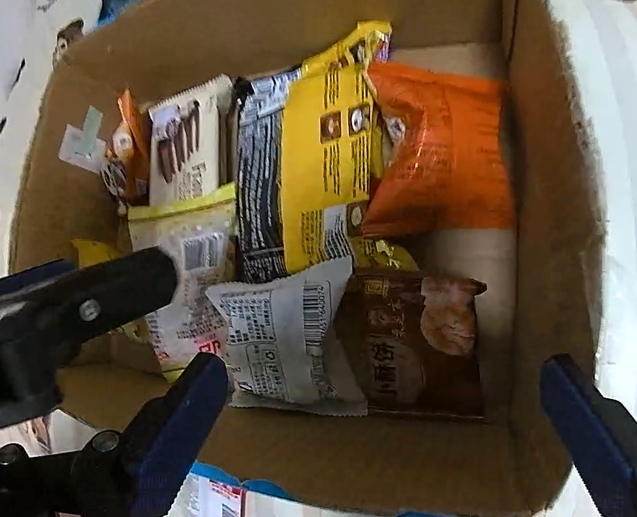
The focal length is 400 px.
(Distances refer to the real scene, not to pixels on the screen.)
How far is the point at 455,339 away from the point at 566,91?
137mm

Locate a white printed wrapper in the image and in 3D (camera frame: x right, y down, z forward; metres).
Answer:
(281, 343), at (-0.021, 0.047, 0.218)

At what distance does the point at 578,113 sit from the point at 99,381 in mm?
330

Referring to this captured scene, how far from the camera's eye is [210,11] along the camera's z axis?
0.741ft

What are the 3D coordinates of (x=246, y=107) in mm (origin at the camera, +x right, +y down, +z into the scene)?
(-55, -108, 271)

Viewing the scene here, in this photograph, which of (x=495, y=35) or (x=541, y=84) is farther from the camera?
(x=495, y=35)

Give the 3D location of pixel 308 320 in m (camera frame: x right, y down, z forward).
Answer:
(-0.006, 0.033, 0.213)

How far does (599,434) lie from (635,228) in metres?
0.17

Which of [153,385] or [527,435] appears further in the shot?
[153,385]

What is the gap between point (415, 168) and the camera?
7.41 inches

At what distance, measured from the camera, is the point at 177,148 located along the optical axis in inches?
11.16

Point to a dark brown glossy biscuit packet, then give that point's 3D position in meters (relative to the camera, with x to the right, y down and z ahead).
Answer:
(417, 343), at (0.052, 0.046, 0.206)

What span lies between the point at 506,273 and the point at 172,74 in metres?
0.30

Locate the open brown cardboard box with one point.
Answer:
(553, 206)

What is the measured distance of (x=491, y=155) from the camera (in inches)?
7.38

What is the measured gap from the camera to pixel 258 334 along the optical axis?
22.4 cm

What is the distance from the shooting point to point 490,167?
0.615 ft

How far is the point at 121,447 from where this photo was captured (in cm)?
7.2

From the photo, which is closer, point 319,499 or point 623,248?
point 319,499

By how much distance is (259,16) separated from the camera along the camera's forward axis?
0.755 feet
